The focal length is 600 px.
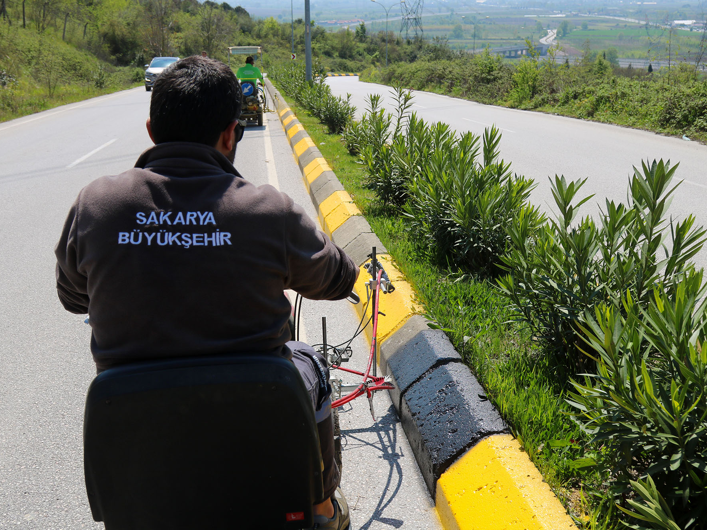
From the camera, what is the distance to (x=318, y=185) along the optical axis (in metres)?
8.54

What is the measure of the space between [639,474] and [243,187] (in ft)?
5.93

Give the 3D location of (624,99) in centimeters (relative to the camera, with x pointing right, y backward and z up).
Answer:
(776, -1750, 475)

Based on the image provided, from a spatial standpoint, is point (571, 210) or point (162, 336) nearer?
point (162, 336)

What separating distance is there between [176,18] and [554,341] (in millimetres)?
84875

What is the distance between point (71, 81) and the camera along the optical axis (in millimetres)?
37834

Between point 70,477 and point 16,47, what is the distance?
4105 cm

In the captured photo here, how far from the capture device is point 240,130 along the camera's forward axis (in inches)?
79.6

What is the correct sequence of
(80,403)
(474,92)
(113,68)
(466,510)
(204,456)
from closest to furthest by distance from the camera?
(204,456) < (466,510) < (80,403) < (474,92) < (113,68)

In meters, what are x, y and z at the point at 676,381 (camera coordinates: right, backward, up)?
(1.09, -2.06, -0.39)

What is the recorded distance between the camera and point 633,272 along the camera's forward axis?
9.44 feet

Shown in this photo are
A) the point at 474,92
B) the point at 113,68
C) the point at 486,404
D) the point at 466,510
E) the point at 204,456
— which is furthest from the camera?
the point at 113,68

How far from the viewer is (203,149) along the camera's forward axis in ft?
5.75

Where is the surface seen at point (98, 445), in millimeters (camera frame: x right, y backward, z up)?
(-623, -1455, -440)

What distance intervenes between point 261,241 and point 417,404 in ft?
5.68

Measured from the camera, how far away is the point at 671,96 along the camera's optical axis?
1491 centimetres

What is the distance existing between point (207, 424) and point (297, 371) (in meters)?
0.25

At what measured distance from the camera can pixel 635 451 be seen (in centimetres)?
205

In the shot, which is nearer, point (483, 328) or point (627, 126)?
point (483, 328)

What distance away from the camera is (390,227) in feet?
19.3

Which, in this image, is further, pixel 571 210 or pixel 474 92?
pixel 474 92

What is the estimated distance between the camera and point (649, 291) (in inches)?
114

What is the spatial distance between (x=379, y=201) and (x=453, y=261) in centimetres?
210
